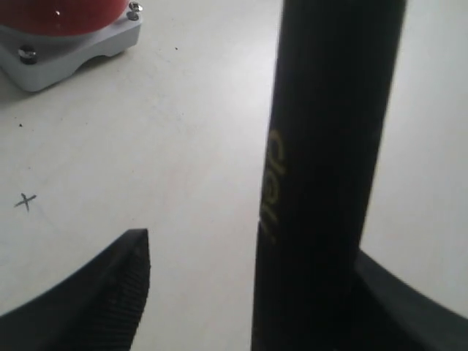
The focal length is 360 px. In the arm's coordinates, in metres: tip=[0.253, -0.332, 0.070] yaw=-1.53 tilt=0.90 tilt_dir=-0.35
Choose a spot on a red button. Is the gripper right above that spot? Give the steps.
Red button: pixel (42, 17)
Where the gripper would land: (237, 255)
Offset right in the picture ≈ -0.082 m
Offset up in the picture ≈ 0.117 m
Picture right, in the arm's axes = (cos(yaw), sin(yaw)) = (cos(-1.53), sin(-1.53)) = (0.041, -0.999)
Picture up, in the arm's axes = (-sin(yaw), cos(yaw)) = (0.999, 0.041)
Move = offset right · picture right + offset up · picture up = -0.082 · (0.041, -0.999) + 0.117 · (0.999, 0.041) = (0.114, 0.087) m
New position = tip + move = (0.253, -0.332) + (0.114, 0.087) = (0.367, -0.245) m
Distance to move = √(0.114² + 0.087²) = 0.143 m
Lined up (within 0.02 m)? 0.143 ≥ 0.02, so no
